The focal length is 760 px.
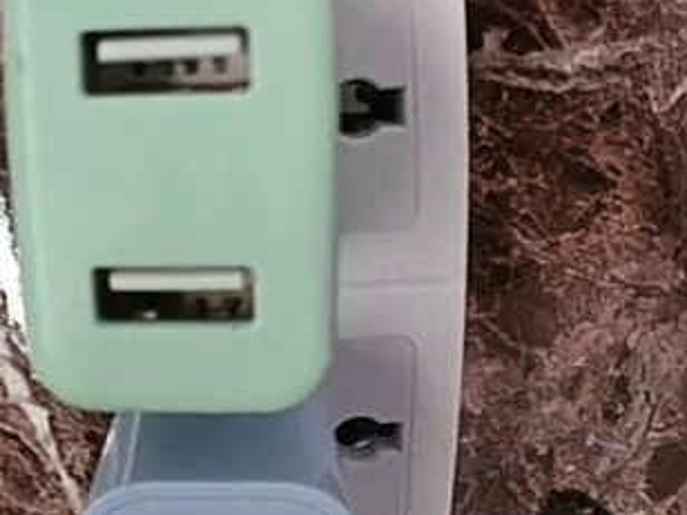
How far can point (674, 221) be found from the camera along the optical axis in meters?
0.145

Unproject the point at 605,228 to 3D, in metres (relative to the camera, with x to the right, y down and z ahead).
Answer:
(0.051, -0.005, 0.143)

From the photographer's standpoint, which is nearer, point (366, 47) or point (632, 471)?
point (366, 47)

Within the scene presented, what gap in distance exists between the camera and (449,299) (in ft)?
0.361

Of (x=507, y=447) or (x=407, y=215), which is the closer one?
(x=407, y=215)

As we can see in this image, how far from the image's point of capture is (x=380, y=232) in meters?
0.105

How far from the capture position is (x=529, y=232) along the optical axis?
14.1cm

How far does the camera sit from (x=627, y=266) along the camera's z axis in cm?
14.6

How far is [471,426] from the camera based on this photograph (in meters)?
0.152

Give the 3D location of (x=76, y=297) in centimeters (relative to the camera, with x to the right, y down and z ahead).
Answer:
(-2.0, 0.3, 5.7)

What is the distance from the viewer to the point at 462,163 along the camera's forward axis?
10.4 cm

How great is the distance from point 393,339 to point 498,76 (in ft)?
0.172

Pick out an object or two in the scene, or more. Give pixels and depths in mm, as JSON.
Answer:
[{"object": "mint-green USB charger", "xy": [166, 195], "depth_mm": 55}]

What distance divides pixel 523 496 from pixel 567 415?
0.020 m

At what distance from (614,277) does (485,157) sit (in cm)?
3.8

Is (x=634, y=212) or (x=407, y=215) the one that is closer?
(x=407, y=215)

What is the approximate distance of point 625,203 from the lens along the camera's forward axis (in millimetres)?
142
